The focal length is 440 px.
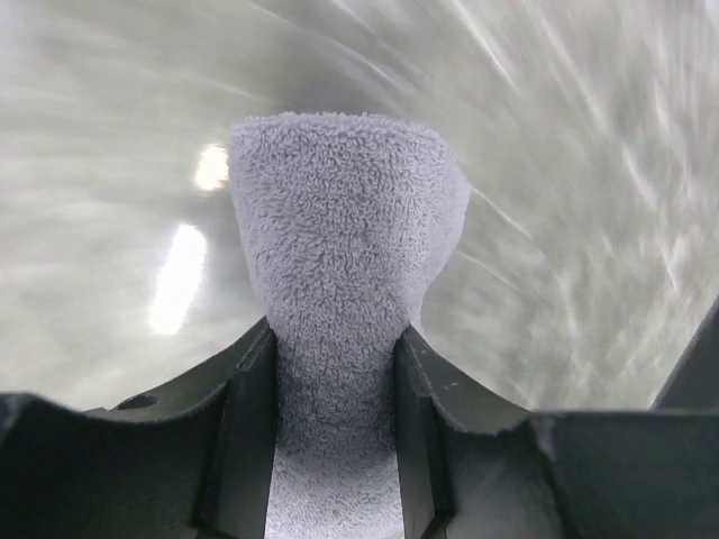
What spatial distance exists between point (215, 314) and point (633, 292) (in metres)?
0.242

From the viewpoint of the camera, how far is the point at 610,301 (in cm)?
26.3

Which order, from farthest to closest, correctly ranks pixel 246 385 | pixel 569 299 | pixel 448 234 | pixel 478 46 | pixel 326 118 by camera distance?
pixel 569 299 → pixel 478 46 → pixel 448 234 → pixel 326 118 → pixel 246 385

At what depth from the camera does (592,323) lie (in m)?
0.265

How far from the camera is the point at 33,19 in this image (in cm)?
17.1

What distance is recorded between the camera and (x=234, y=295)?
220mm

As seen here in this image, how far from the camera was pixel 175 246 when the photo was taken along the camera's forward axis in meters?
0.208

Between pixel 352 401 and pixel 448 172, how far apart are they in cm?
7.3

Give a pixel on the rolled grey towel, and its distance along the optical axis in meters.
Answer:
(343, 225), 0.117 meters

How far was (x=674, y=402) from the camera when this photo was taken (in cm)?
29.6

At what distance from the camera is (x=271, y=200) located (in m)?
0.118

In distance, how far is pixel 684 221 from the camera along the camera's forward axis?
0.837 feet

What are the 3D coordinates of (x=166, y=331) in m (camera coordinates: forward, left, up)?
(0.219, 0.096, -0.030)

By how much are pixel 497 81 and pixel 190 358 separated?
0.207 m

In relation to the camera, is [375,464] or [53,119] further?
[53,119]

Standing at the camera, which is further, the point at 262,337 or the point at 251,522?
the point at 262,337

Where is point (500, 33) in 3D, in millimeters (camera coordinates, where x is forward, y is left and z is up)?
(205, -67, 113)

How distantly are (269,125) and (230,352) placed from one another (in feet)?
0.197
